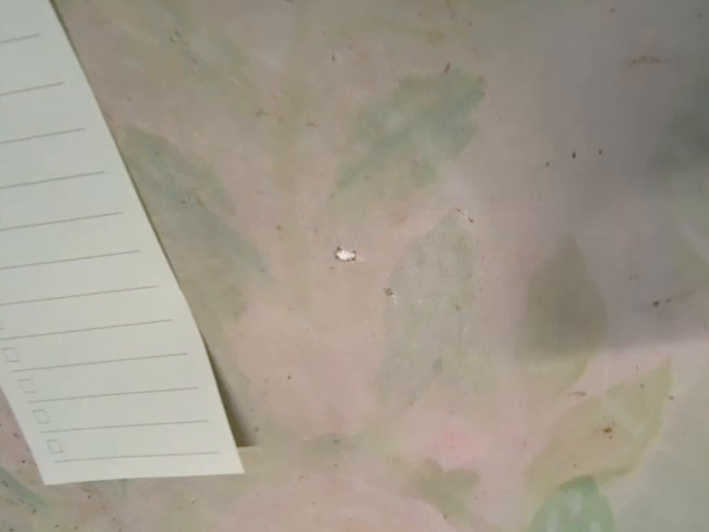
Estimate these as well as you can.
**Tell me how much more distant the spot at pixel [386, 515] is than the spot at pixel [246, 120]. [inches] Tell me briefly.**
by 1.8 inches

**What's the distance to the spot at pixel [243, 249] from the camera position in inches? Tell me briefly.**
Roughly 6.6 inches from the viewpoint.

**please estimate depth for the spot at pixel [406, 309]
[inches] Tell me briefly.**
Around 6.3 inches.

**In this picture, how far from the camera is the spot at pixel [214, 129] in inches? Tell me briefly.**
That's 6.1 inches.

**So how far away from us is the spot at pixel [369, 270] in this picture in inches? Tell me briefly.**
That's 6.3 inches.

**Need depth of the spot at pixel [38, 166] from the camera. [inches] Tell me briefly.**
That's 6.9 inches.

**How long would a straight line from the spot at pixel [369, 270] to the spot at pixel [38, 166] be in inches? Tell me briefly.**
Roughly 3.3 inches.

